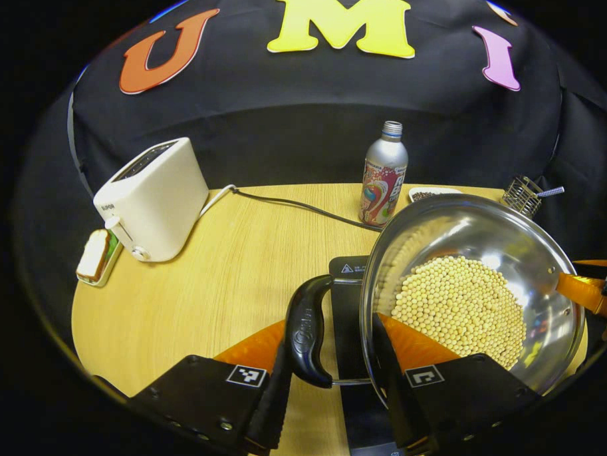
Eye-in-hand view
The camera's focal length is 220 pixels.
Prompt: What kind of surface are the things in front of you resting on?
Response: They are on a light wood-grain tabletop.

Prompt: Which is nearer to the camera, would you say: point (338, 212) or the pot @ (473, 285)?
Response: the pot @ (473, 285)

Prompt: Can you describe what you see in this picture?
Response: A gripper reaches over a table toward a shiny metal pan of round, pale yellow beans, with a white toaster and a metal bottle behind it and large colorful letters on a black backdrop.

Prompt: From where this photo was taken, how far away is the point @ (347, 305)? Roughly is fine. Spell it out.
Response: eight inches

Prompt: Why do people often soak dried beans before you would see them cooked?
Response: So they soften and cook faster.

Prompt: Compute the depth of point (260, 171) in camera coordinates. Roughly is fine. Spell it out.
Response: twenty-one inches

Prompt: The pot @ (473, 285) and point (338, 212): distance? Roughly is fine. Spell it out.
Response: ten inches

